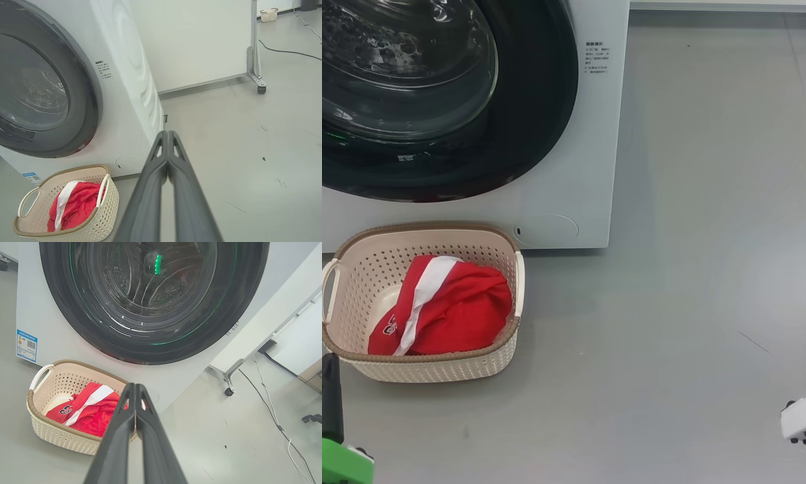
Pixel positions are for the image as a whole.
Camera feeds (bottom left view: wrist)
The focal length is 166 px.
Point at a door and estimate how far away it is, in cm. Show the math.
Location: (80, 320)
Edge pixels: (56, 303), (249, 303)
Span in pixels = 249 - 56 = 193 px
Physical span: about 46.6 cm
Depth = focal length * physical span / span in pixels = 166 * 46.6 / 193 = 40.1 cm
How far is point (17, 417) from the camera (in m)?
0.408
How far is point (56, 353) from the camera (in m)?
0.535
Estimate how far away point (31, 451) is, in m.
0.379
